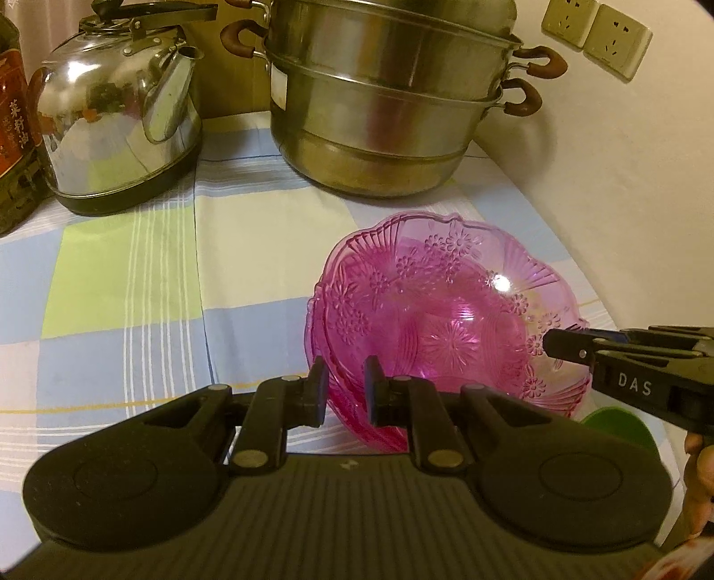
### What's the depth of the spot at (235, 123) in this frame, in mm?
It's roughly 444 mm from the lens.

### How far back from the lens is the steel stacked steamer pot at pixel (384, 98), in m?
The steel stacked steamer pot at pixel (384, 98) sits about 0.269 m away.

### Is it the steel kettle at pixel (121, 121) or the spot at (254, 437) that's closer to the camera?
The spot at (254, 437), I think.

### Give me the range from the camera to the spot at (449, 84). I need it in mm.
I'd say 261 mm.

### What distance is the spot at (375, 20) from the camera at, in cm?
That's 21.0 cm.

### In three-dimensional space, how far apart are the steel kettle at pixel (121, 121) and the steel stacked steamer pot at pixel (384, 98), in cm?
The distance is about 26.3 cm.

